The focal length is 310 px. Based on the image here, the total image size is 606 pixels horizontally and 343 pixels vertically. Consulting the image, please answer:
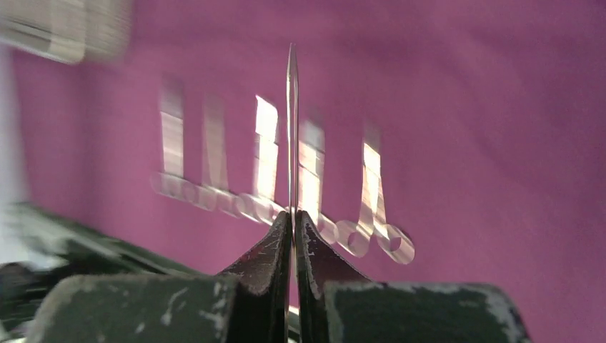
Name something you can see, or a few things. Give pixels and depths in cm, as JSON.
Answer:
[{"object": "slim tweezers", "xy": [291, 121], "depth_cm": 31.2}]

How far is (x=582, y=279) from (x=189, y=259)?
412 millimetres

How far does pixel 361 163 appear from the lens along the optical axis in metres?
0.286

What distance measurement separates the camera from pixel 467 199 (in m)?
0.251

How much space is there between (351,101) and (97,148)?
0.412 meters

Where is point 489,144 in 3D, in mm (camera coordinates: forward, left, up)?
(237, -144, 22)

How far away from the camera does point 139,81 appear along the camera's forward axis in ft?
1.327

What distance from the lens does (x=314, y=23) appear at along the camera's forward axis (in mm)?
283

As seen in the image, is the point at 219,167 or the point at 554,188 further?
the point at 219,167

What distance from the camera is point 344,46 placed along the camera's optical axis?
0.900ft

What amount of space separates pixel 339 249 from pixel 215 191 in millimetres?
167

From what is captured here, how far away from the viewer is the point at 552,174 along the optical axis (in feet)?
0.729

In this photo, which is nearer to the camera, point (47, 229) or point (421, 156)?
point (421, 156)

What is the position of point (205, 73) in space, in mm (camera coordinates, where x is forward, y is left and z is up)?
(351, 112, 114)

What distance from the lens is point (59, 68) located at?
484 millimetres

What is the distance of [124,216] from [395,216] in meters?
0.406

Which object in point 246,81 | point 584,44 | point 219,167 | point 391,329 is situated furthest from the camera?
point 219,167

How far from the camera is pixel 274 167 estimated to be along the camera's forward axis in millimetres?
331
